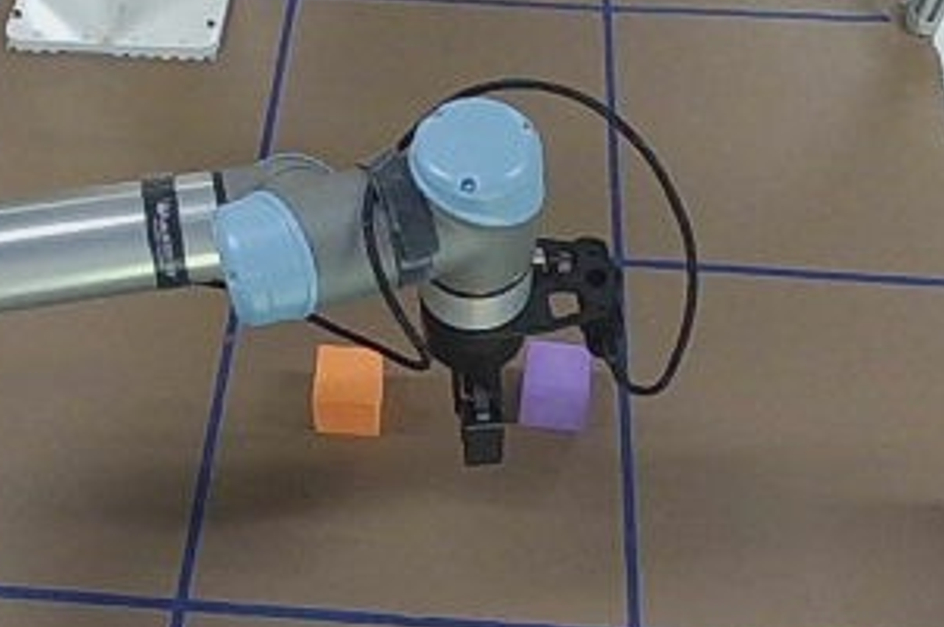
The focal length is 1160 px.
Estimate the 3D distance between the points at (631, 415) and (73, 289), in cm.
58.8
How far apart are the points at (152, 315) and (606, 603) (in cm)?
53.1
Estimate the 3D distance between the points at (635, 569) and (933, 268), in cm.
48.2
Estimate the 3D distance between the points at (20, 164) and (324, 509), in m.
0.550
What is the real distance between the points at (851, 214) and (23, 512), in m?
0.911
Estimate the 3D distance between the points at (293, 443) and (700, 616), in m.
0.401
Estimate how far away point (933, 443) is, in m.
1.111
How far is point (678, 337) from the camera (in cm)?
117.6
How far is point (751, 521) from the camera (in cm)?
106.2
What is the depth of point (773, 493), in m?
1.079
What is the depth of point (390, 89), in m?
1.373
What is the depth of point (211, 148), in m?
1.322
